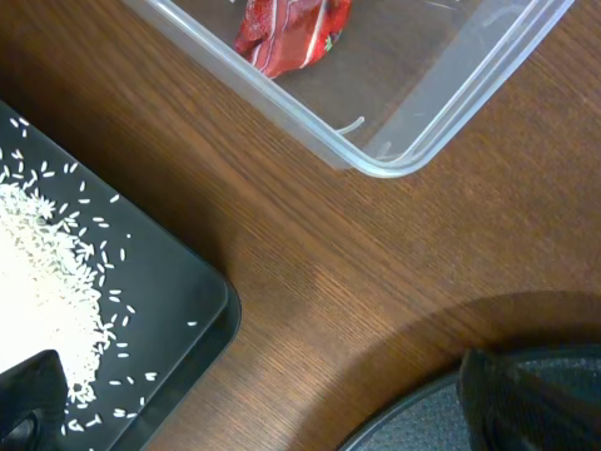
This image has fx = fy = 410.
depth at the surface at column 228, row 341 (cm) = 23.7
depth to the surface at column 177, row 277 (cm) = 23.7
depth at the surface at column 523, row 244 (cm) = 26.4
